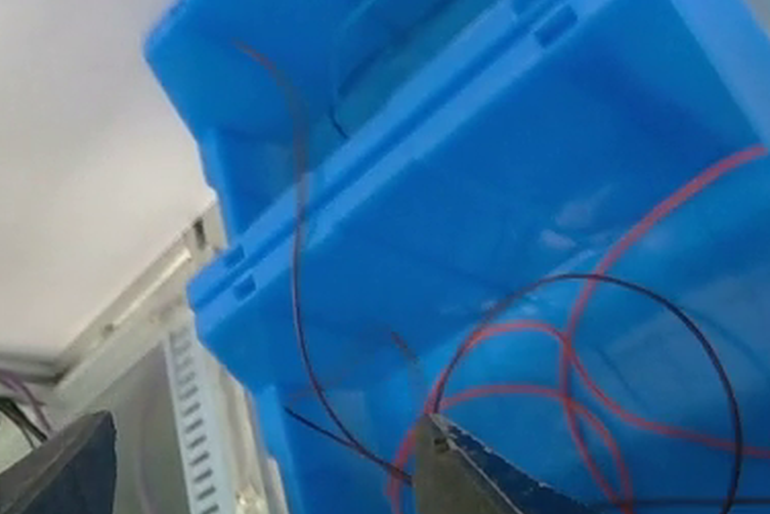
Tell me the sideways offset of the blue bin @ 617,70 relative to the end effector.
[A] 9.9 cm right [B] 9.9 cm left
[A] 9.9 cm right
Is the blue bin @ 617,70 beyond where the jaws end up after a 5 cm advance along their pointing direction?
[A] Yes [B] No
[A] Yes
